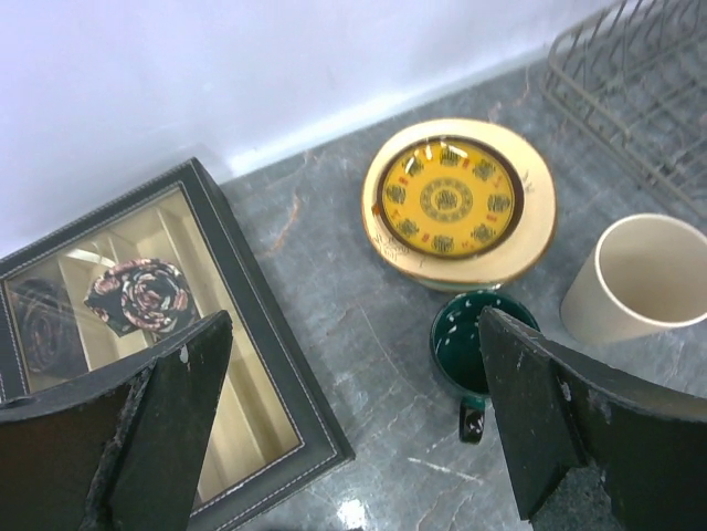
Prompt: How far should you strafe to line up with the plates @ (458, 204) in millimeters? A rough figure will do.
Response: About 108 millimetres right.

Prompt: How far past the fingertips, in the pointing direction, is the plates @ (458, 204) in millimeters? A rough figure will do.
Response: 265 millimetres or so.

